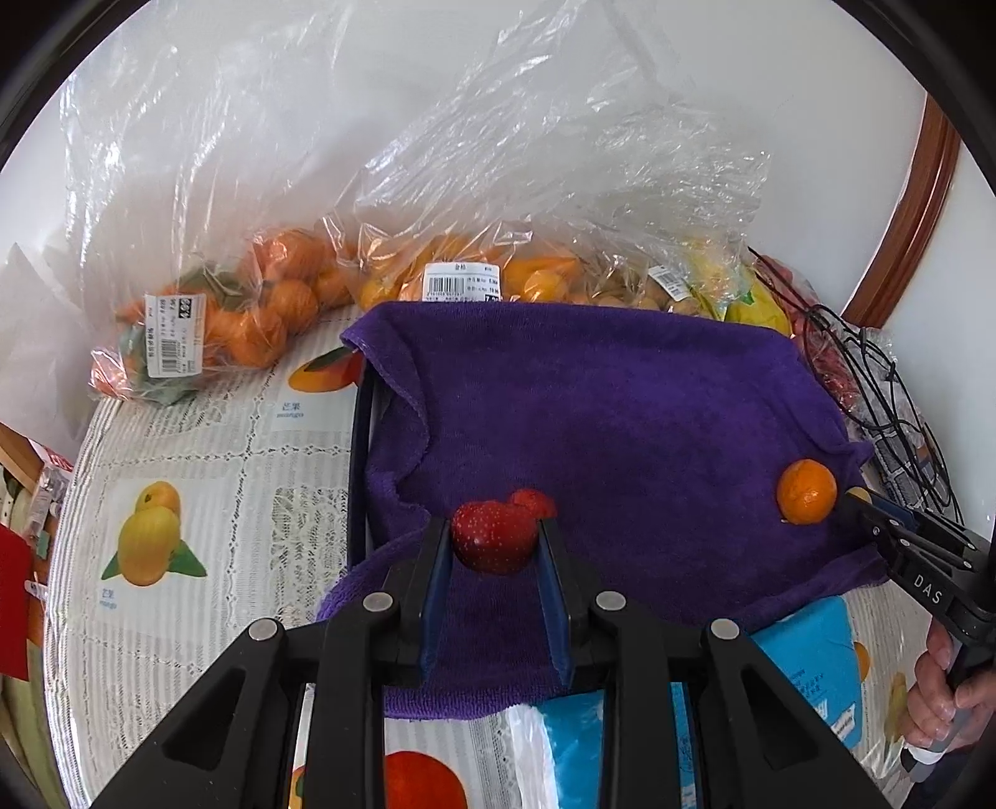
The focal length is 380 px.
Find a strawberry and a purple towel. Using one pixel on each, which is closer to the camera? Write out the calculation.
Strawberry: at (492, 534), depth ≈ 10.2 cm
Purple towel: at (658, 428), depth ≈ 22.5 cm
Comparison: 10.2 < 22.5
Answer: strawberry
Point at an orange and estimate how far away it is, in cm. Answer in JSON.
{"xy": [807, 487], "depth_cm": 17.2}
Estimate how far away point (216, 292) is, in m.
0.166
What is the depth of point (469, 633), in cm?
14.4
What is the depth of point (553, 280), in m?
0.235
